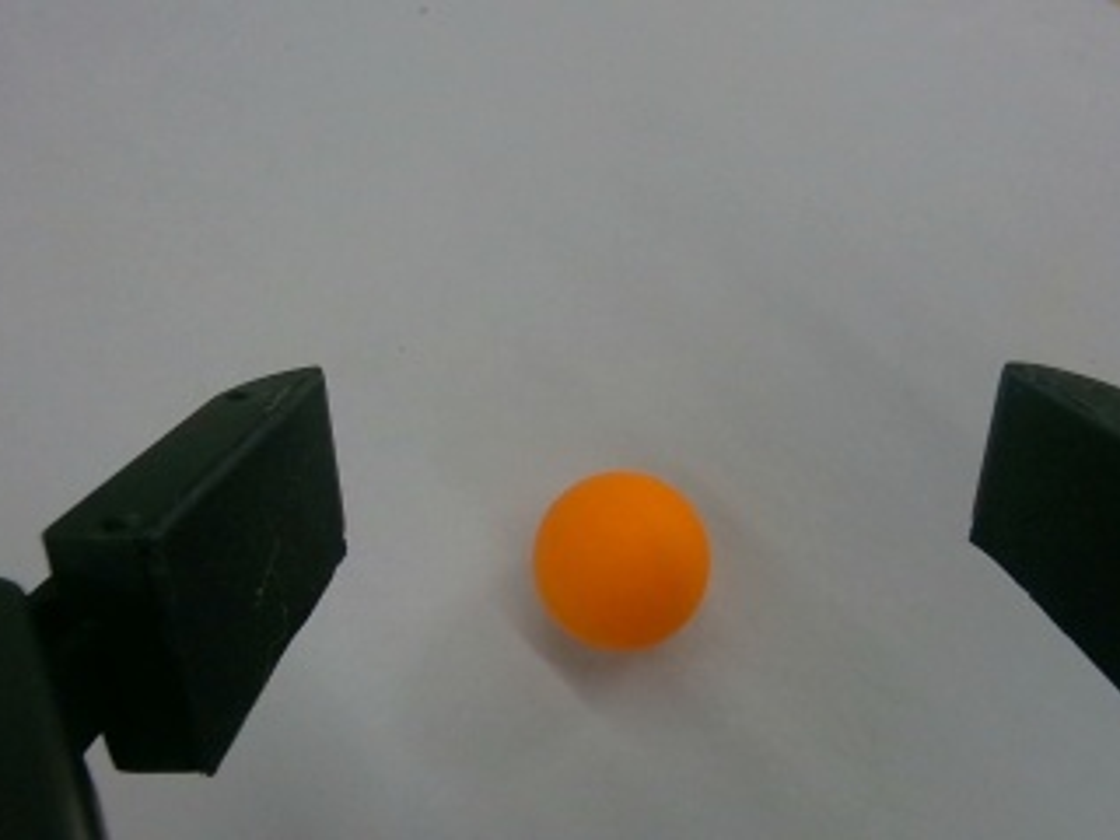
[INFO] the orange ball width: 37 millimeters
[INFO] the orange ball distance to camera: 160 millimeters
